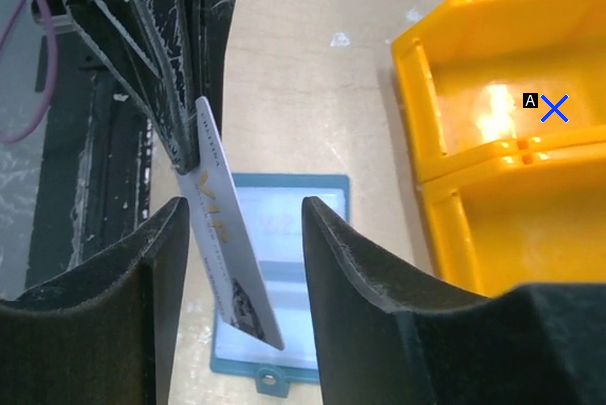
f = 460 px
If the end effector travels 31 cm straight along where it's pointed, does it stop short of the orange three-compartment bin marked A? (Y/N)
N
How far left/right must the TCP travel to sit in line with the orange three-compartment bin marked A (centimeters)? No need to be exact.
24 right
